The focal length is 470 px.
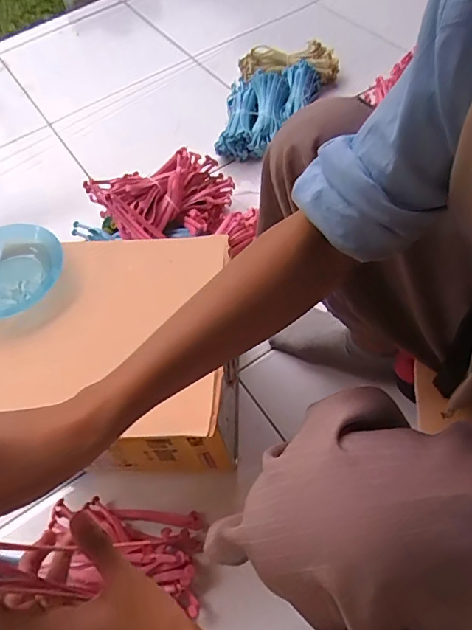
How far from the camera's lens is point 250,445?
2.147ft

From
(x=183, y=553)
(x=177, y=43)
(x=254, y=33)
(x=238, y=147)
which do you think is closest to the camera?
(x=183, y=553)

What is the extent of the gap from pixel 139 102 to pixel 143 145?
0.537 feet

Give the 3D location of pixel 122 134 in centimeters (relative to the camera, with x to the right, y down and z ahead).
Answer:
(-29.5, -47.0, 123.6)

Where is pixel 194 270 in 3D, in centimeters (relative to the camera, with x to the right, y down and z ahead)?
(-4.7, -5.0, 53.2)

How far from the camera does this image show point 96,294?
0.524m

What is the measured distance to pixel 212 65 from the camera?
1.198 metres

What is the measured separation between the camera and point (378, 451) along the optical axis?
0.263 m

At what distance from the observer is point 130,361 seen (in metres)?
0.302

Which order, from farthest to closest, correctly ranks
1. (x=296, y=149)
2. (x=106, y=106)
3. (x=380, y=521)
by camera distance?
(x=106, y=106), (x=296, y=149), (x=380, y=521)

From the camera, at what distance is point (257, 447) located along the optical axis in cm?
65.7

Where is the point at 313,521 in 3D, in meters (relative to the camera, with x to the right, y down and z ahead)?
(0.039, 0.104, 0.239)

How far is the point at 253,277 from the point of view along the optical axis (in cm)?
31.8

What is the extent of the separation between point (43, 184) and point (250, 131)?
570mm

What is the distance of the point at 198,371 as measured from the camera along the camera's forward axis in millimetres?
314

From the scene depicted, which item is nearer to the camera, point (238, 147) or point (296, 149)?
point (296, 149)

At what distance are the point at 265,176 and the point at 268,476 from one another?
34.7cm

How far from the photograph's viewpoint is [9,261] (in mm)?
546

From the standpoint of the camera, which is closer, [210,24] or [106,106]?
[106,106]

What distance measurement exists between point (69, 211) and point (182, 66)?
0.481 m

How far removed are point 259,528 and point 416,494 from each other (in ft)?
0.279

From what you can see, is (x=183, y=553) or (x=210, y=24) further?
(x=210, y=24)

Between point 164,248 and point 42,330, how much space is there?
161 mm
